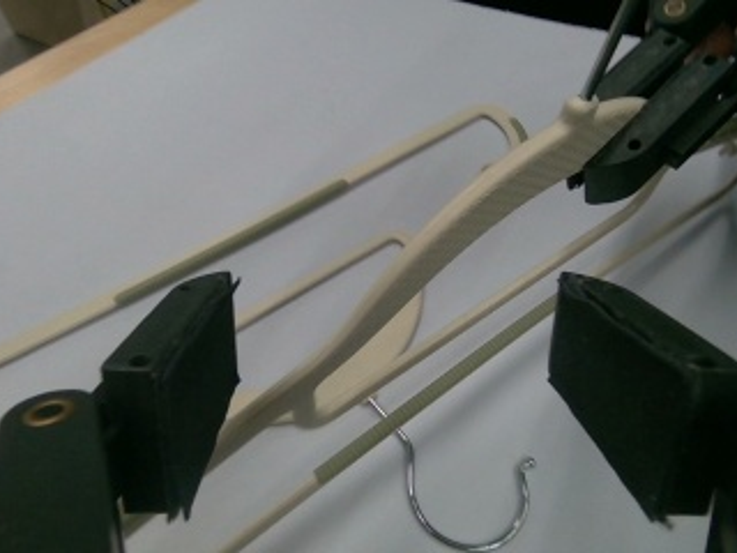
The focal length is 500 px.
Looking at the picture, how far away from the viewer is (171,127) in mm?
355

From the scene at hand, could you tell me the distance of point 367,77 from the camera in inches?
15.58

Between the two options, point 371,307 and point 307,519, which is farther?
point 307,519

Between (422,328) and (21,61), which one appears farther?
(21,61)

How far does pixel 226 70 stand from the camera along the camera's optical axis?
0.403 metres

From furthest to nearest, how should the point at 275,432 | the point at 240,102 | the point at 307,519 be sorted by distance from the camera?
the point at 240,102, the point at 275,432, the point at 307,519

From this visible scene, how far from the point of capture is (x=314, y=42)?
0.429 m

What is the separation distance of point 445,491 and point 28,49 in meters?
2.039

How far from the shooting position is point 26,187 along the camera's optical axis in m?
0.314

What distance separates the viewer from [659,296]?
0.861 ft

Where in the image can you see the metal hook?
(466, 547)

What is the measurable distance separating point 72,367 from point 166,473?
0.200 m

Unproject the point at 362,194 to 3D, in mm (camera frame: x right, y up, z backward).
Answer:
(-4, 51, -311)

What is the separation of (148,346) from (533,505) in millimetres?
178

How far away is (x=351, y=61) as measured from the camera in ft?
1.347

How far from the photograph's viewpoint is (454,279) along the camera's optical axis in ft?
0.887

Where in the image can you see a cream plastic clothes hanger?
(450, 226)

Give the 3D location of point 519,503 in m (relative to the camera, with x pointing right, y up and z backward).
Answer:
(0.059, -0.090, -0.200)

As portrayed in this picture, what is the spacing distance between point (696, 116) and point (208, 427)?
0.139 m
